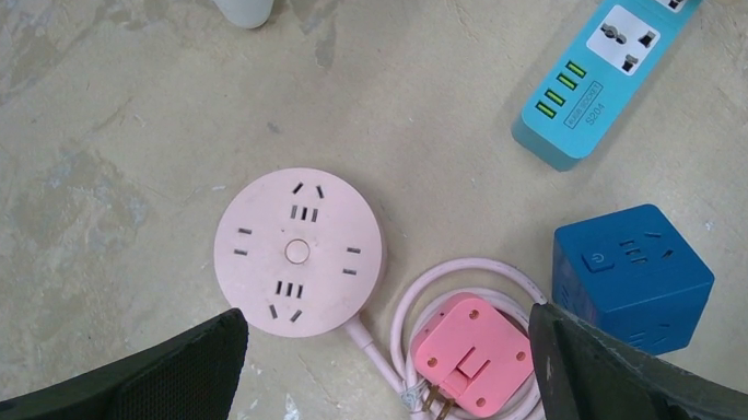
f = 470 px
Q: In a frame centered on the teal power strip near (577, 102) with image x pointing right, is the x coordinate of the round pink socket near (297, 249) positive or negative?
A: Negative
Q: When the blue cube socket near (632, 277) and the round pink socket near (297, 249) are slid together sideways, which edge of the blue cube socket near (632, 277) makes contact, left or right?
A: Left
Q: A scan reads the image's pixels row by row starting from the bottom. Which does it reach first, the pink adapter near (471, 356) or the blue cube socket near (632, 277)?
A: The pink adapter
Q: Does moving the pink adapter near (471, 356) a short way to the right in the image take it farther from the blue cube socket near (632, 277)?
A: No
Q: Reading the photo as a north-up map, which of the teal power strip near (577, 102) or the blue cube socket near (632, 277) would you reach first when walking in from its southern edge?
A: The blue cube socket
